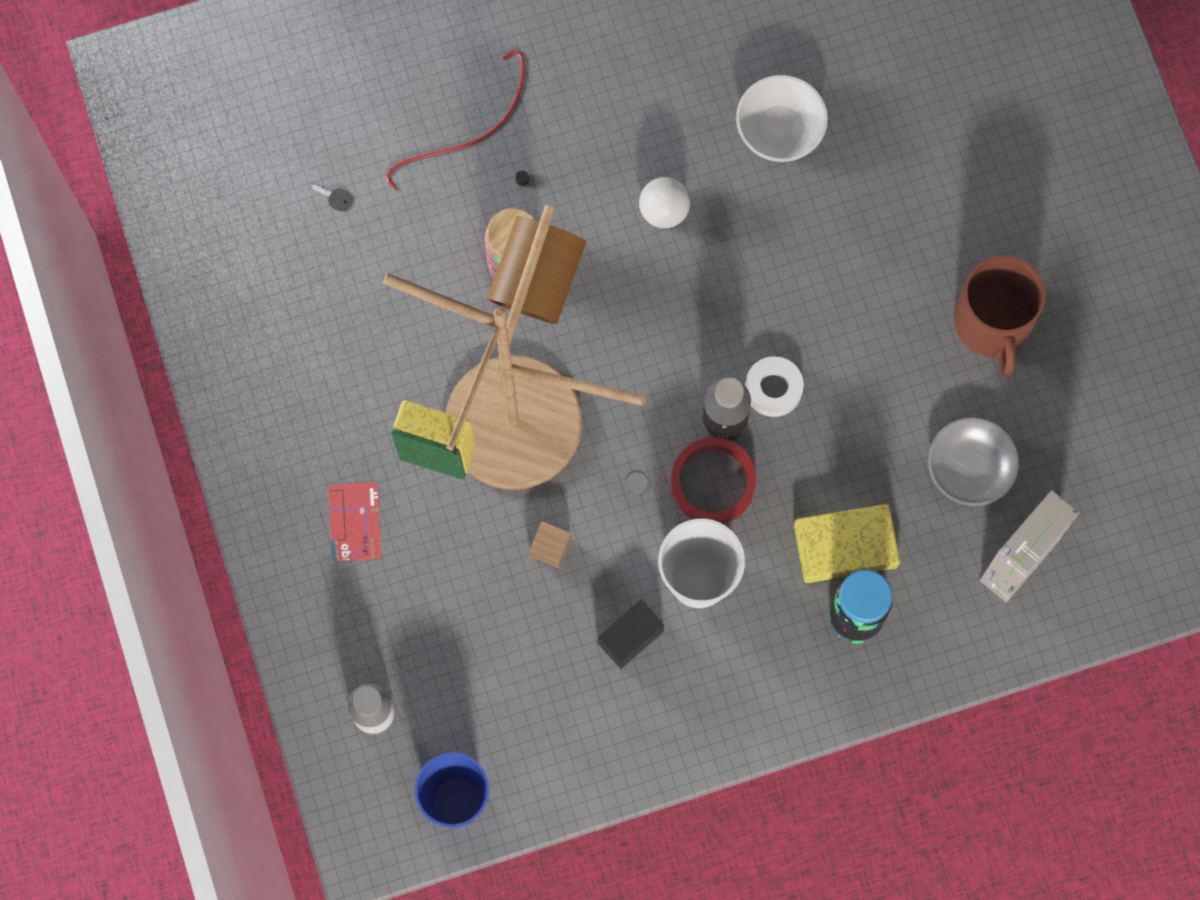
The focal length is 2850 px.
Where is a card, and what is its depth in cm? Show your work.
Pixel: (354, 521)
Opposite edges: (352, 484), (356, 559)
Apparent size = sqrt((356 - 352)^2 + (559 - 484)^2) = 75 px
Physical size ≈ 8.4 cm
Distance from the camera = focal length * physical size / apparent size = 2850 * 8.4 / 75 = 319.2 cm
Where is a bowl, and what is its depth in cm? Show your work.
Pixel: (781, 118)
Opposite edges: (750, 87), (812, 149)
Apparent size = sqrt((812 - 750)^2 + (149 - 87)^2) = 88 px
Physical size ≈ 10.0 cm
Distance from the camera = focal length * physical size / apparent size = 2850 * 10.0 / 88 = 323.9 cm
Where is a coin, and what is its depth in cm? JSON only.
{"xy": [637, 482], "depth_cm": 315.2}
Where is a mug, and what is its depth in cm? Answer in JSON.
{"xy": [546, 272], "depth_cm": 289.5}
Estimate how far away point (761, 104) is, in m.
3.25
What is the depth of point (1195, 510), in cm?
314.5
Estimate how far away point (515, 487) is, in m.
3.14
